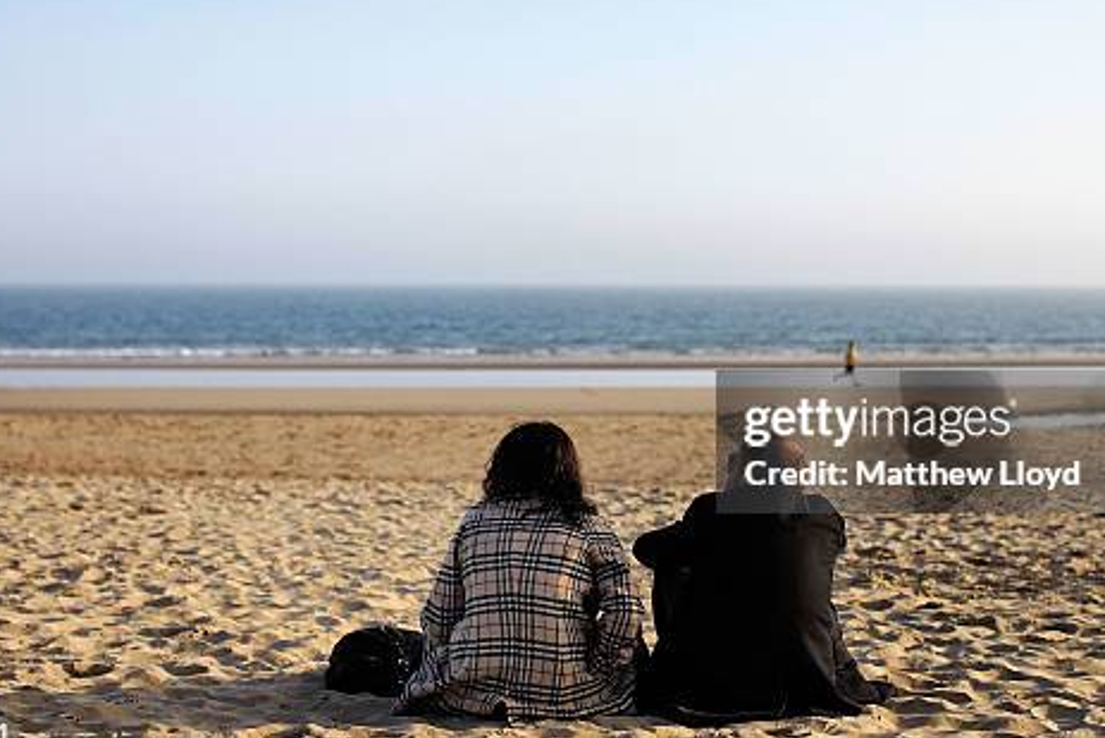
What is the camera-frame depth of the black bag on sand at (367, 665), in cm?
521.9
